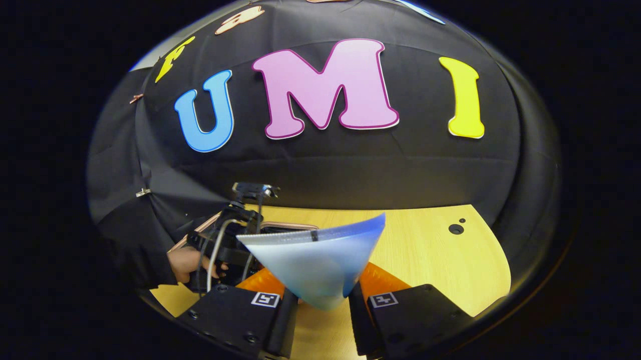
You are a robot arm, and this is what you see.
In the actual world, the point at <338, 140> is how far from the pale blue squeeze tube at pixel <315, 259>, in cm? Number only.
38.9
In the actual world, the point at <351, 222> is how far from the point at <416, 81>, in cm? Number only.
52.7
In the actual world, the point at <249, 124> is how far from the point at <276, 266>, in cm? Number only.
47.2
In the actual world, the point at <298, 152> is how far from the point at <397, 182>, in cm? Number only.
31.5
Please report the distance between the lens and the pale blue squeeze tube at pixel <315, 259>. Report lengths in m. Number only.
0.063
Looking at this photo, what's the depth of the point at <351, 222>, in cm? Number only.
51.8
